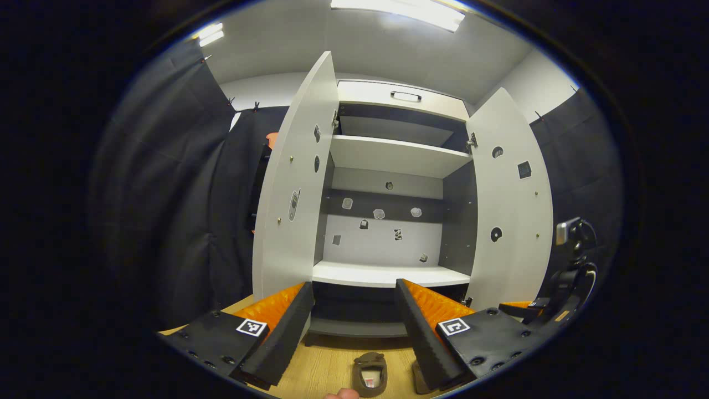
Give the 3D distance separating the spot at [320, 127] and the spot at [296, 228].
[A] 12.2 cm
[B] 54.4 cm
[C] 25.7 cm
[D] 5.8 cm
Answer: [C]
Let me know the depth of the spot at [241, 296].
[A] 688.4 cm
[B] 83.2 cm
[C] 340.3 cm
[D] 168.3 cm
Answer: [B]
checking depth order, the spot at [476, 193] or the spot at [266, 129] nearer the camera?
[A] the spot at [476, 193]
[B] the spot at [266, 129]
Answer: [A]
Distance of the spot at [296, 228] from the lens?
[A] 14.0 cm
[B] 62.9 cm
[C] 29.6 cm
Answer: [C]
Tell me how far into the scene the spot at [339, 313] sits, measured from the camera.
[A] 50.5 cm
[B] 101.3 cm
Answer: [A]
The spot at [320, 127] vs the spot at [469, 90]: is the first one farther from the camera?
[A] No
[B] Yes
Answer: [A]
